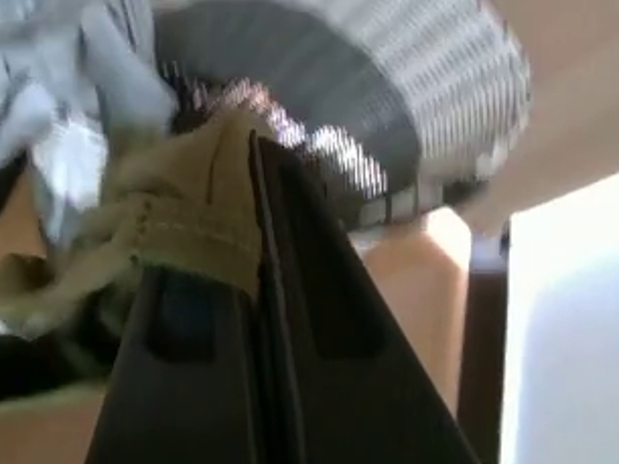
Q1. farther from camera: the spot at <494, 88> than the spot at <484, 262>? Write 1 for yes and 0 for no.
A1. 0

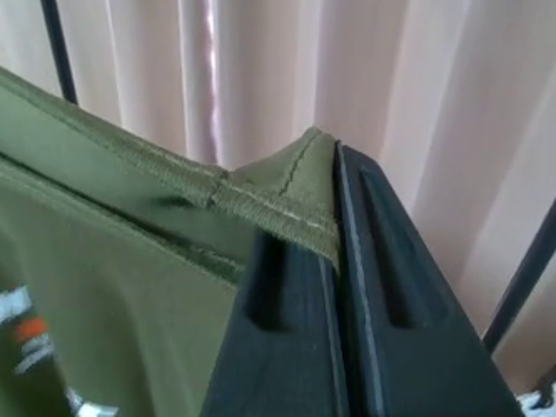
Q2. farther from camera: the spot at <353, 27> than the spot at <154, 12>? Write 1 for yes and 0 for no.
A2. 0

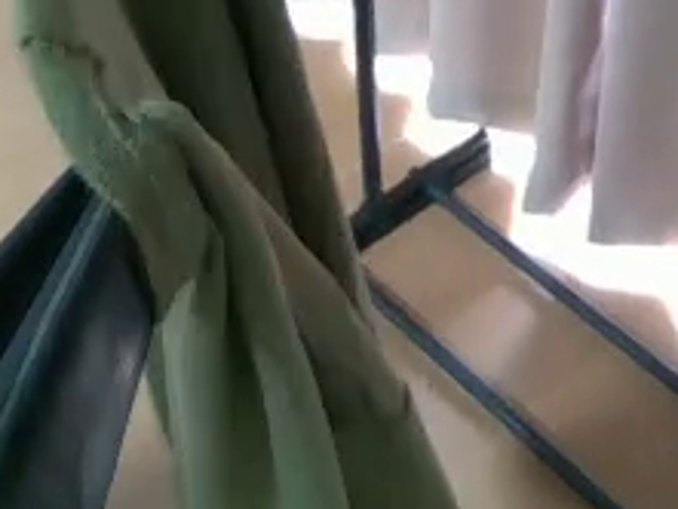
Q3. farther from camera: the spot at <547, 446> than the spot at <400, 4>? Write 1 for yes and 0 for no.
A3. 0

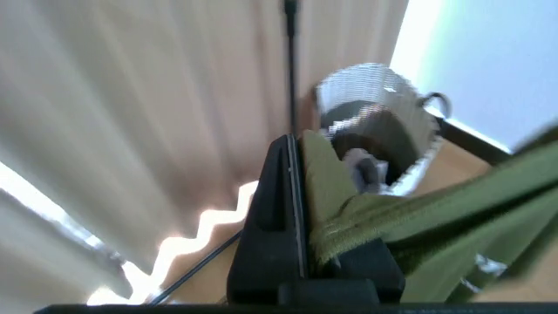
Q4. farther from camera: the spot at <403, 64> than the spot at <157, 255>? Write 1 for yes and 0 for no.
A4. 1

